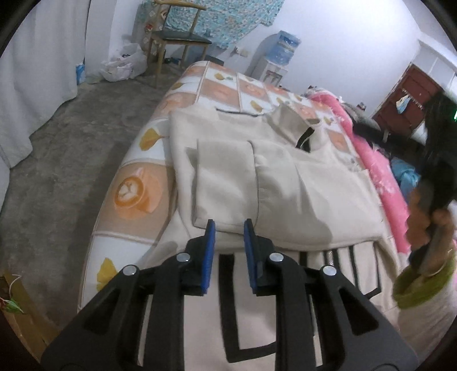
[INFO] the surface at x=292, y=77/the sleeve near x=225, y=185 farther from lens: the surface at x=292, y=77
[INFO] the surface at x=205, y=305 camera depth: 13 centimetres
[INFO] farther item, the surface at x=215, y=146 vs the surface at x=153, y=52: the surface at x=153, y=52
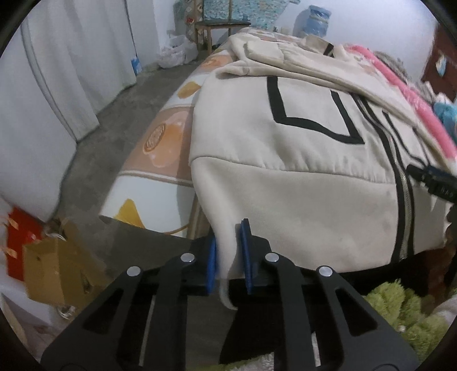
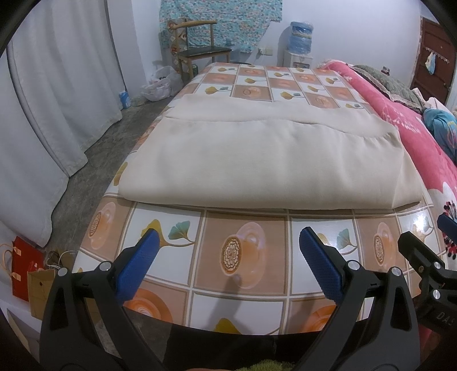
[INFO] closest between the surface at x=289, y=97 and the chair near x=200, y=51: the surface at x=289, y=97
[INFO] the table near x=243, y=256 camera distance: 17 centimetres
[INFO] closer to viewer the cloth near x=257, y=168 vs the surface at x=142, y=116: the cloth near x=257, y=168
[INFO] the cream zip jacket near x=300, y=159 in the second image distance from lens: 14 centimetres
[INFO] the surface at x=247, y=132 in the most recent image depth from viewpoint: 22 centimetres
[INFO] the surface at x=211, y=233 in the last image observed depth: 19 centimetres
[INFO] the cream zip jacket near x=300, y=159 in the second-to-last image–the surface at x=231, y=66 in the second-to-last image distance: 17 centimetres
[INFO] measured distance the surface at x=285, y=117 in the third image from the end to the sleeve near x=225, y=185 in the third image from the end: 21 centimetres
